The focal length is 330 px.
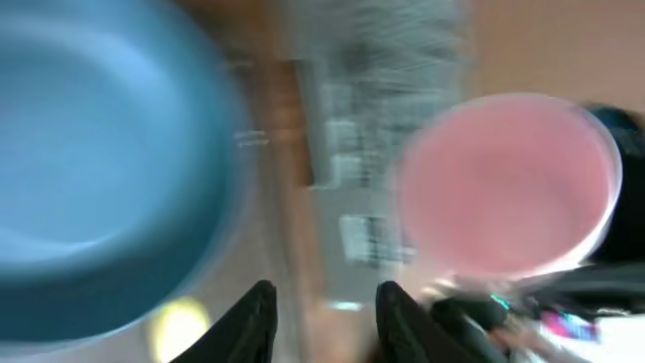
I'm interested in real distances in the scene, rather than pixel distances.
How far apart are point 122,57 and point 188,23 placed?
7.2 cm

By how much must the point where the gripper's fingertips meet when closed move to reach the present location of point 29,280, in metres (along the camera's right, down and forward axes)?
(-0.168, 0.022, 0.090)

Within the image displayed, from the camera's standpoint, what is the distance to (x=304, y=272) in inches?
15.88

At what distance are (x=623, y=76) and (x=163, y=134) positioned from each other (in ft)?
2.639

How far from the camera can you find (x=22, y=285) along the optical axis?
180mm

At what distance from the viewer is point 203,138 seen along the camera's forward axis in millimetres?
256

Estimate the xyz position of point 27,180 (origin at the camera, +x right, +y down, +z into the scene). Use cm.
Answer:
(-17.4, -0.1, 18.9)

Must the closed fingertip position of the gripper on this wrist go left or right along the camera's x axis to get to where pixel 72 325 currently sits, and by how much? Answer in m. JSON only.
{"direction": "left", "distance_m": 0.134}

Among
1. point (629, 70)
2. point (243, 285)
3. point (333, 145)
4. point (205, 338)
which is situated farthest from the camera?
point (629, 70)

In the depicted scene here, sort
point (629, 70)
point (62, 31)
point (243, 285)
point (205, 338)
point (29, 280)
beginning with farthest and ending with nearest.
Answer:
point (629, 70), point (243, 285), point (62, 31), point (29, 280), point (205, 338)

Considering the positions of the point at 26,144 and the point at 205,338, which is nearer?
the point at 205,338

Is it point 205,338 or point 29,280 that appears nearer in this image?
point 205,338

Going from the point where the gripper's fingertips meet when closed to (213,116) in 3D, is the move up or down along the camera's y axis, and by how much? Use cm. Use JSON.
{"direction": "up", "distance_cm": 8.4}

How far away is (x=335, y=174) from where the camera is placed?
0.380 meters

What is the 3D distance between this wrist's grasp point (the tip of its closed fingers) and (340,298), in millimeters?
341

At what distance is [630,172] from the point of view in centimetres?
16.8

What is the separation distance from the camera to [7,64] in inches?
7.26

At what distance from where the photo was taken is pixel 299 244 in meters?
0.397

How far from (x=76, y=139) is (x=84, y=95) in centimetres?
3.0

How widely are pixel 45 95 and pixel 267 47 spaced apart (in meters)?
0.216

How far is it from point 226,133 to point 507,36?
701 millimetres

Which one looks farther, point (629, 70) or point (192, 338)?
point (629, 70)

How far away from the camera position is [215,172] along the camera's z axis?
256 mm

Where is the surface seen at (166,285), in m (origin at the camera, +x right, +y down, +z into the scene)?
(-0.103, 0.067, 0.212)

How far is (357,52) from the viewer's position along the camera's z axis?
1.260ft

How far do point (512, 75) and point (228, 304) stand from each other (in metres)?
0.731

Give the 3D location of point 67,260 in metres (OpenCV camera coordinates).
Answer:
(-0.162, 0.049, 0.203)
